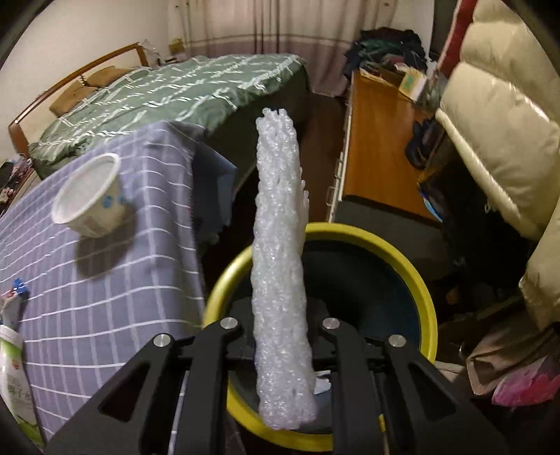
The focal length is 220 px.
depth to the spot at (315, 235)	23.9 cm
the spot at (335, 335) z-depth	7.0 cm
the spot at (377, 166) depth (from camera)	51.8 cm
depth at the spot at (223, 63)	128.7 cm
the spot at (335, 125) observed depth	185.8 cm
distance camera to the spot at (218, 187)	45.3 cm
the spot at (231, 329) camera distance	7.4 cm
